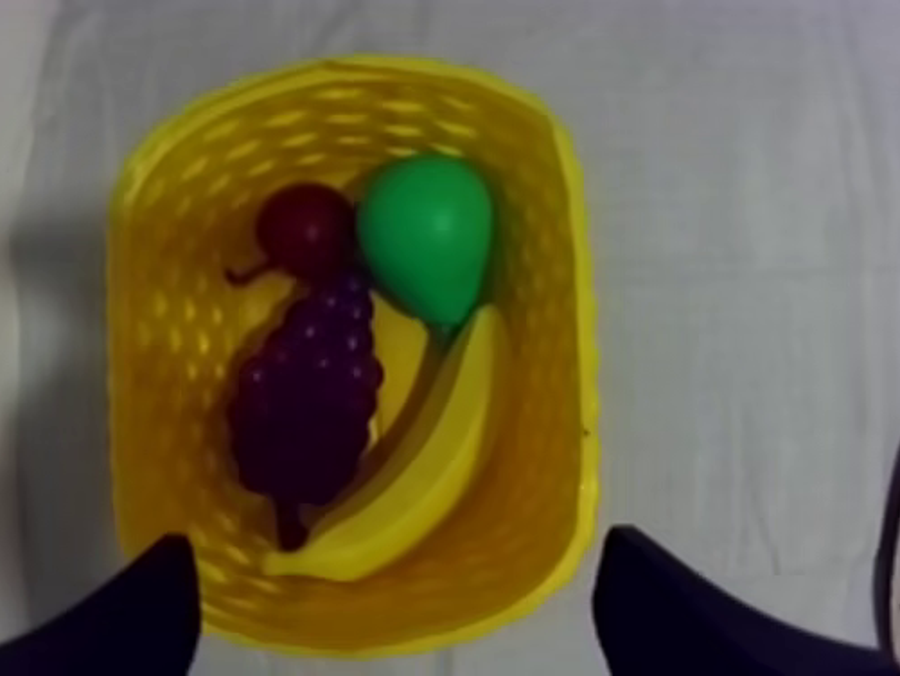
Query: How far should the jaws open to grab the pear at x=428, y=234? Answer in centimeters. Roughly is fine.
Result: Just about 6 centimeters.
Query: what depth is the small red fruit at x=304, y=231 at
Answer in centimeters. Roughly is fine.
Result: Somewhere near 31 centimeters.
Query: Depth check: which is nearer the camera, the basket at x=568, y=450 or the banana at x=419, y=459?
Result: The basket is nearer the lens.
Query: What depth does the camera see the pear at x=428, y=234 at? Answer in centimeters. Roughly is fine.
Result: Estimated at 30 centimeters.
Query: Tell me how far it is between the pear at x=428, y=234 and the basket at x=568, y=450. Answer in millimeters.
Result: About 109 millimeters apart.
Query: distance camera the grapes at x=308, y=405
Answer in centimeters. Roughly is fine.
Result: Close to 32 centimeters.
